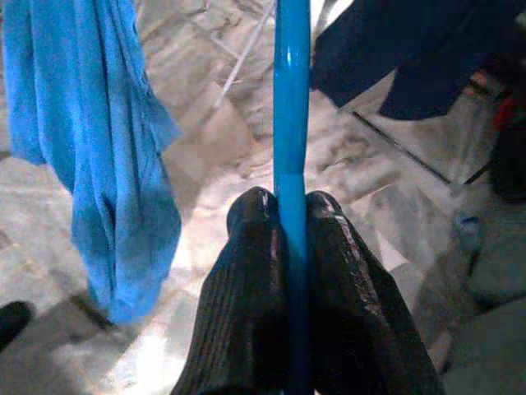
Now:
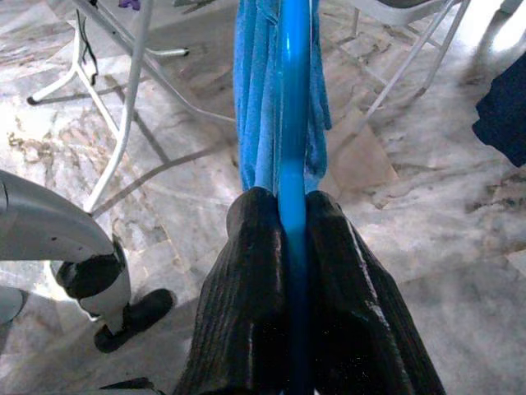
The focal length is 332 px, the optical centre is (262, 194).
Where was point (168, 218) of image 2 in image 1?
[9, 219]
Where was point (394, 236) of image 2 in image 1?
hidden
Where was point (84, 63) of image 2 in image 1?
out of view
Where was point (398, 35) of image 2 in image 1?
[247, 10]
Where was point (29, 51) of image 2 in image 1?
out of view
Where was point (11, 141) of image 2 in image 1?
out of view
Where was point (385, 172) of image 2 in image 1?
[248, 143]
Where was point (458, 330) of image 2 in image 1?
hidden
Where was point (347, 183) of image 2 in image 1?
[213, 157]
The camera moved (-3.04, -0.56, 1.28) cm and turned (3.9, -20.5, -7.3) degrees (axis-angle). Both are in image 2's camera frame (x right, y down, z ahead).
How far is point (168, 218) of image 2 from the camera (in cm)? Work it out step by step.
Same point in image 1: (9, 219)
Lens distortion: small
Without the rotation = (9, 219) rotated by (-3.9, 20.5, 7.3) degrees = (159, 216)
Disparity in x = 159 - 168 = -9 px, too small to triangulate
Depth ≈ 93.0 cm
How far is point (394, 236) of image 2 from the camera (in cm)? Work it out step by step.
Same point in image 1: hidden, so can't triangulate
Depth ≈ 92.0 cm
